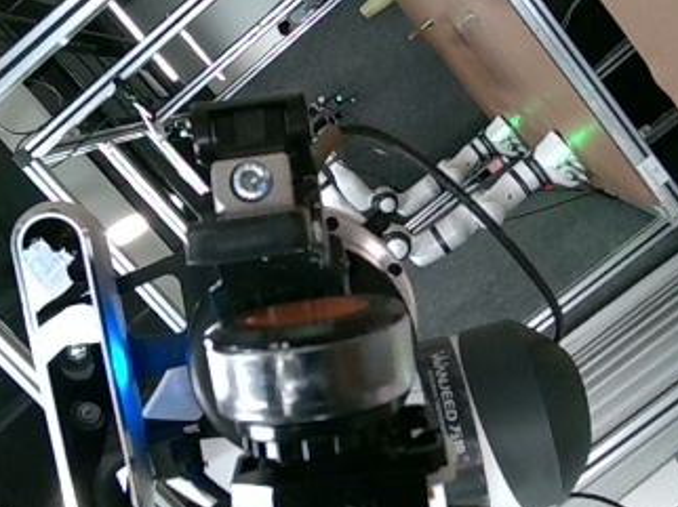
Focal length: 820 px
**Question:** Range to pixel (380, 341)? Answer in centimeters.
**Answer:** It's roughly 14.2 cm from the lens.

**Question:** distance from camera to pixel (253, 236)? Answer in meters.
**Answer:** It's roughly 0.168 m from the lens.

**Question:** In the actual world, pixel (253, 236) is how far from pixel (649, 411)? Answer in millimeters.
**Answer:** About 1436 mm apart.

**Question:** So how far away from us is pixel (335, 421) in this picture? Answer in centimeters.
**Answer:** That's 14.0 cm.

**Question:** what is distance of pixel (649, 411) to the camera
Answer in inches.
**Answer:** 56.9 in or so.

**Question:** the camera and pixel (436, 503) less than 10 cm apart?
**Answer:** no

